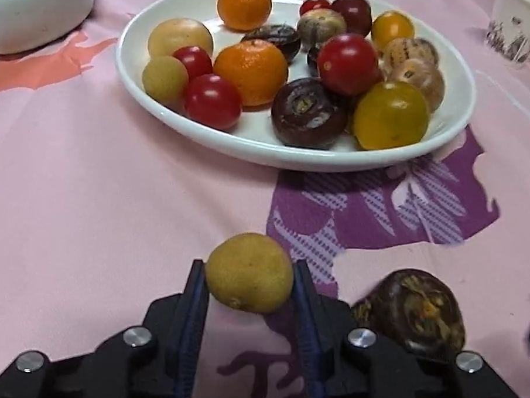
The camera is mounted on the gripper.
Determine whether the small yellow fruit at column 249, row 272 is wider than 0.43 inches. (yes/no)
Yes.

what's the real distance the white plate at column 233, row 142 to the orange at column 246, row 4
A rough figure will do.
7 inches.

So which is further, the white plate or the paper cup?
The paper cup.

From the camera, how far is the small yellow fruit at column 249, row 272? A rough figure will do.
4 inches.

